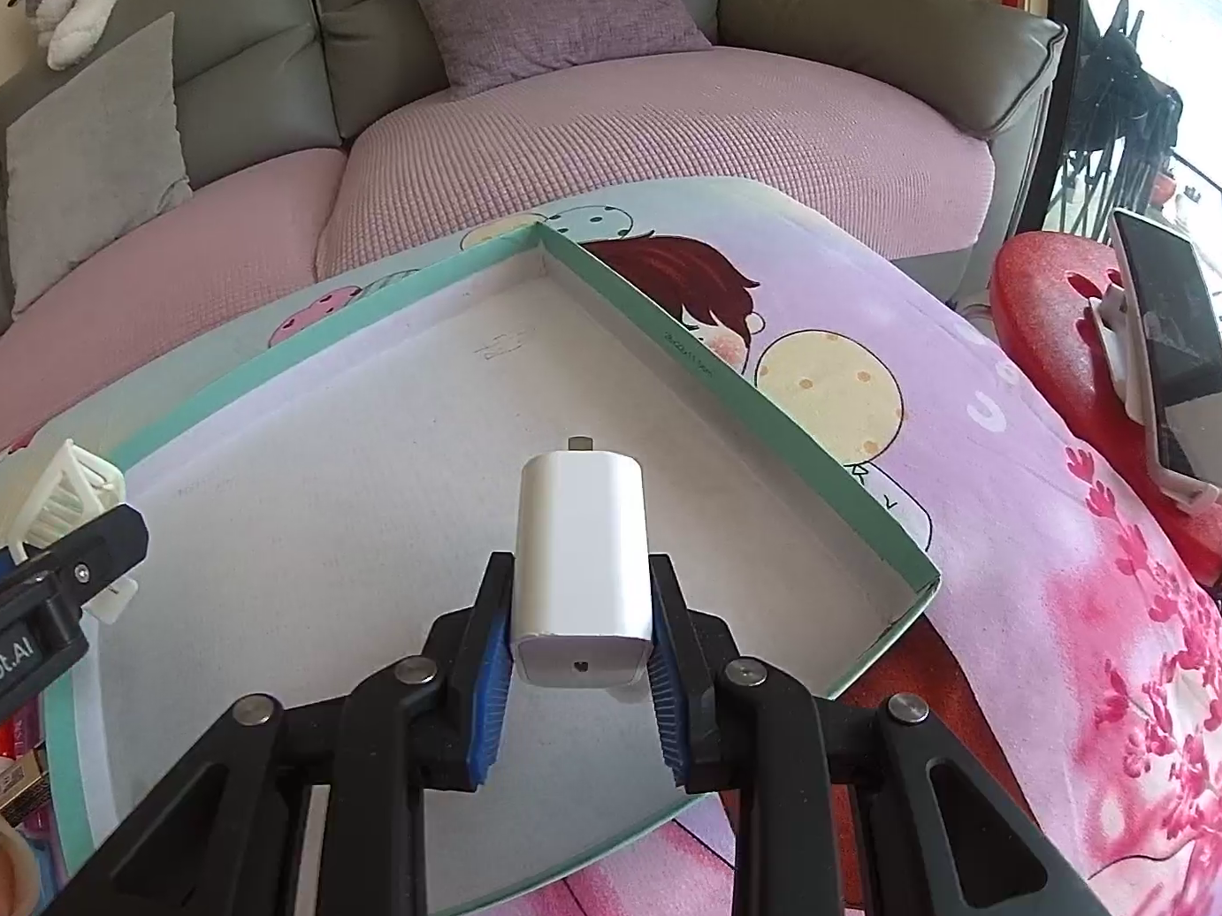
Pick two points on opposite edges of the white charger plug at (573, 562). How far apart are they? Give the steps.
Actual size: about 2.5 cm
Edges: (515, 562), (647, 562)
Size in pixels = 647 - 515 = 132 px
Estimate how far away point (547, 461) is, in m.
0.11
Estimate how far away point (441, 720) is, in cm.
7.3
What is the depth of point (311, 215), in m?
0.51
